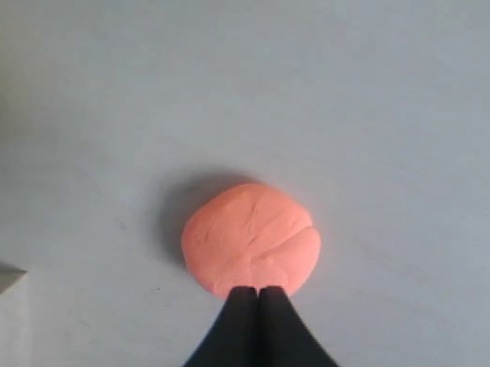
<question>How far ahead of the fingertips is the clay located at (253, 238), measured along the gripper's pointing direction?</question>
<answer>About 5.3 centimeters.</answer>
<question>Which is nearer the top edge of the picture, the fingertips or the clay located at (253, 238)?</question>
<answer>The clay located at (253, 238).</answer>
